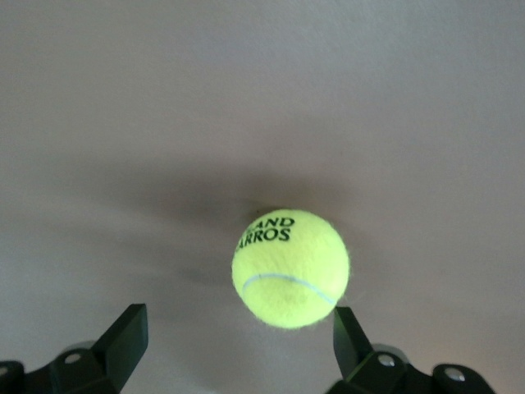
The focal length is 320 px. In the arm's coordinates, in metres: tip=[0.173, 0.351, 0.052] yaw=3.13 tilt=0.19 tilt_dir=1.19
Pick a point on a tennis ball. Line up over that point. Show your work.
Tennis ball: at (290, 266)
Where the gripper would land: (245, 303)
Offset right in the picture ≈ 0.024 m
Offset up in the picture ≈ 0.026 m
Picture right, in the arm's axes = (cos(yaw), sin(yaw)) = (cos(3.13), sin(3.13)) = (-1.000, 0.012)
Picture up, in the arm's axes = (-sin(yaw), cos(yaw)) = (-0.012, -1.000)
Move = offset right * picture right + offset up * picture up = 0.024 * (-1.000, 0.012) + 0.026 * (-0.012, -1.000) = (-0.024, -0.026) m
Goal = tip + move = (0.173, 0.351) + (-0.024, -0.026) = (0.149, 0.325) m
Length of the move = sqrt((-0.024)^2 + (-0.026)^2) = 0.035 m
Lined up before the move (within 0.02 m)? 0.035 >= 0.02, so no
